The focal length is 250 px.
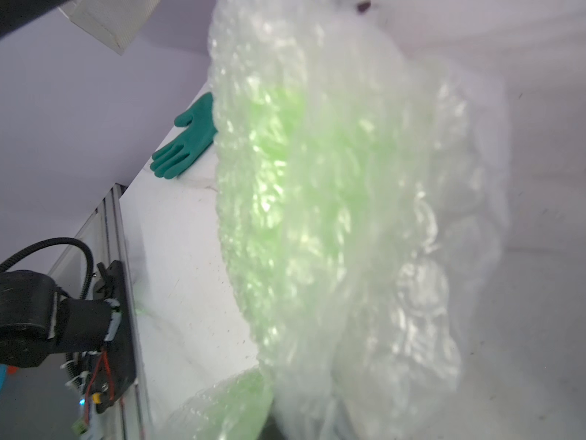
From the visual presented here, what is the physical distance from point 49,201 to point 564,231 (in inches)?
31.00

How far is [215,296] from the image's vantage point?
0.29 meters

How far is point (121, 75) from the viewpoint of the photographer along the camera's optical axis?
464 mm

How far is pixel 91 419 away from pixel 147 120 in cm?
47.8

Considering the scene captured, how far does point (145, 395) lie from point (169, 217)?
22.3 cm

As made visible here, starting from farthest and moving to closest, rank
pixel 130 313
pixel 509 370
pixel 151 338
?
1. pixel 130 313
2. pixel 151 338
3. pixel 509 370

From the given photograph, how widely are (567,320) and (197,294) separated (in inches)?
12.83

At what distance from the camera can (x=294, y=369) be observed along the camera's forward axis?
3.36 inches

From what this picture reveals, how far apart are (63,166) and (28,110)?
105 mm

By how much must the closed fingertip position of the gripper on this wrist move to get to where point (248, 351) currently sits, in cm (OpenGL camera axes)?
(-4.8, -6.9, -14.6)

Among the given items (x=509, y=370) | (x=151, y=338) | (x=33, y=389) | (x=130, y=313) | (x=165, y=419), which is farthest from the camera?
(x=33, y=389)

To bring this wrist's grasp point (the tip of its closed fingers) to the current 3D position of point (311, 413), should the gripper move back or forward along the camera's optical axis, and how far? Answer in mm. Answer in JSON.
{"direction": "back", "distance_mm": 29}

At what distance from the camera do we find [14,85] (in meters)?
0.41

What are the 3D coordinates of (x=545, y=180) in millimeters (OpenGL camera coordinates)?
(167, 24, -154)

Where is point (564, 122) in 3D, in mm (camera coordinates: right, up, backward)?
(185, 62, -157)

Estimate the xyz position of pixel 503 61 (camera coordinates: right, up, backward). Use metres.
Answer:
(0.173, 0.121, -0.191)

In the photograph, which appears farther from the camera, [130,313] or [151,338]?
[130,313]

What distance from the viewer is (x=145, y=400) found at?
304 mm

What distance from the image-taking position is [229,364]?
0.25 meters

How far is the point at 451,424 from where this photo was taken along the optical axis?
14.6 cm

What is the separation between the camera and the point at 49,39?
40.0cm

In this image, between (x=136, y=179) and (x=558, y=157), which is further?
(x=136, y=179)

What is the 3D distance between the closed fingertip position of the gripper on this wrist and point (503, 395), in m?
0.13

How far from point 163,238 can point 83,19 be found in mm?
271

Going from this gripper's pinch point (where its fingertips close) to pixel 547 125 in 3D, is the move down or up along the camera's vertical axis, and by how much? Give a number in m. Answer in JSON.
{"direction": "up", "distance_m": 0.110}

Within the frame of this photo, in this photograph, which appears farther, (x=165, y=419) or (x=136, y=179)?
(x=136, y=179)

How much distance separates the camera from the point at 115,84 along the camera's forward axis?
46.9 centimetres
